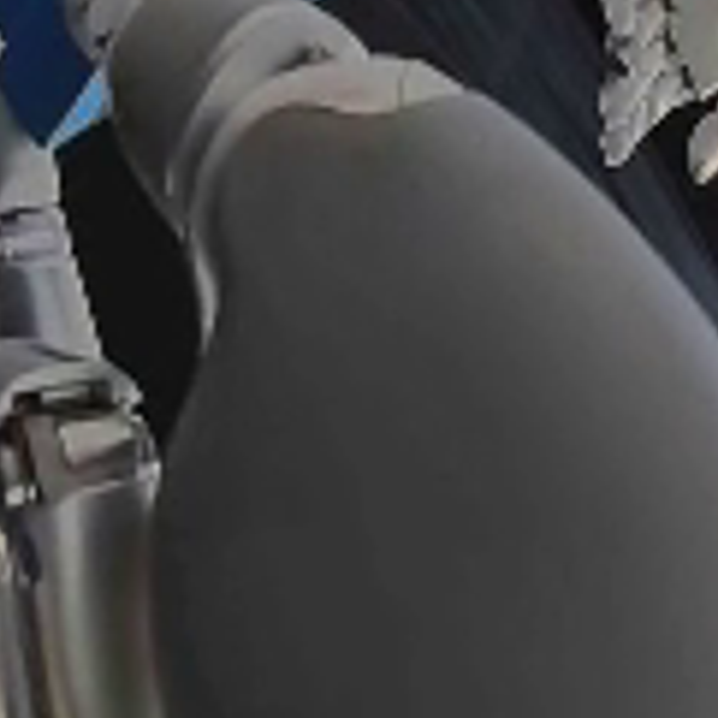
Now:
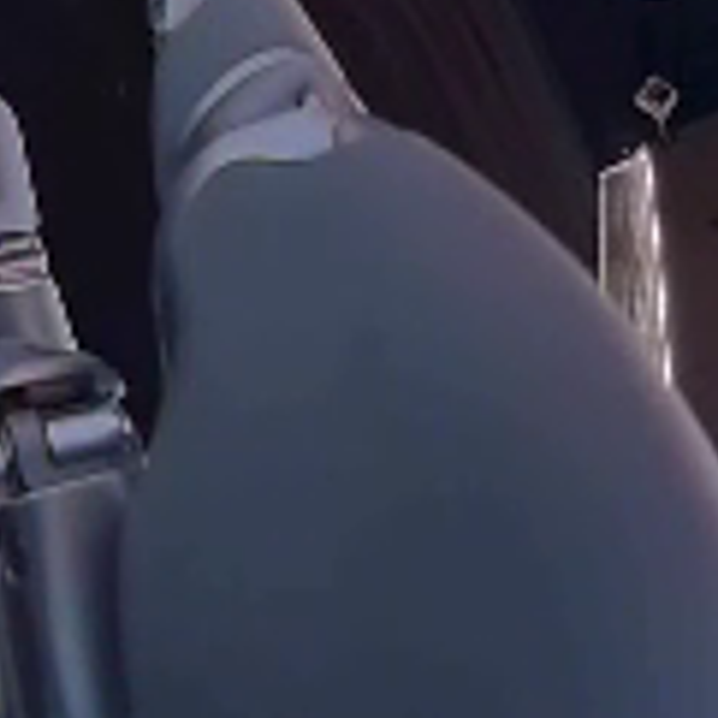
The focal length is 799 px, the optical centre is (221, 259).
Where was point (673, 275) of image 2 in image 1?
out of view
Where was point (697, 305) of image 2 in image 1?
out of view
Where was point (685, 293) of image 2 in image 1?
out of view
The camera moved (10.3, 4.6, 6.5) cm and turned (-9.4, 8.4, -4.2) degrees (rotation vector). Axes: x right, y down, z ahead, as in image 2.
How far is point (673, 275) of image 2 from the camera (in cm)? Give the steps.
Same point in image 1: out of view, so can't triangulate
Depth by eye ≈ 201.4 cm
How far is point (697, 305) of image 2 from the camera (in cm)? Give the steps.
Same point in image 1: out of view, so can't triangulate
Depth by eye ≈ 188.5 cm
